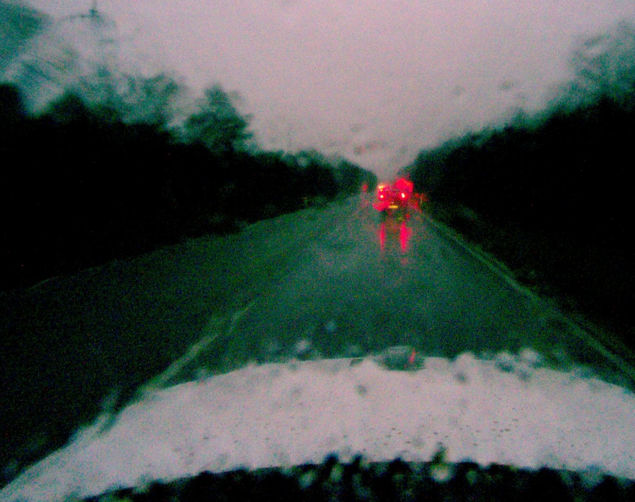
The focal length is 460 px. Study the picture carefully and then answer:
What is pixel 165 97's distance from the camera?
26.3 meters

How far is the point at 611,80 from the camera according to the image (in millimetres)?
16822

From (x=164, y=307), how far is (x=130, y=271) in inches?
120

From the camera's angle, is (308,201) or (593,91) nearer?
(593,91)

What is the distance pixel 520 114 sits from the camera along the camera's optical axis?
27.2m

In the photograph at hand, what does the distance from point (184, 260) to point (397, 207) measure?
15.2 meters

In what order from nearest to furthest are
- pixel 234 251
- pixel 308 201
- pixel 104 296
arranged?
pixel 104 296, pixel 234 251, pixel 308 201

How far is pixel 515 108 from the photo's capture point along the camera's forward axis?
27.3m

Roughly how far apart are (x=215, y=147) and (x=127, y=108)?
8740 millimetres

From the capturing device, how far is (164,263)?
10.0m

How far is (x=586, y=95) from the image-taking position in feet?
56.2

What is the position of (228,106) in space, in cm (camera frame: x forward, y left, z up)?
(3908, 751, 1219)

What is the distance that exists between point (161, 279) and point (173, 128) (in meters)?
16.1

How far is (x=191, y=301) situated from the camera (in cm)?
673

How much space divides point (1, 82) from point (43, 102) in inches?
50.9

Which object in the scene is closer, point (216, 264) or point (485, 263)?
point (485, 263)

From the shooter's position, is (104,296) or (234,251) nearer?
(104,296)

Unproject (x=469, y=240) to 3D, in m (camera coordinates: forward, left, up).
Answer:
(12.77, -4.35, 0.28)

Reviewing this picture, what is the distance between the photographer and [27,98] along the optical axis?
14483mm

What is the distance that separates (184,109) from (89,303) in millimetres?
22622

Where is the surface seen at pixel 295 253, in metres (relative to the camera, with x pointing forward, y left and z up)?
(10.95, 0.47, -0.03)

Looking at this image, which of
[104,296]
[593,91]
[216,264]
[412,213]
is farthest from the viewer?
[412,213]

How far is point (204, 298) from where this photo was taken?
6852 mm
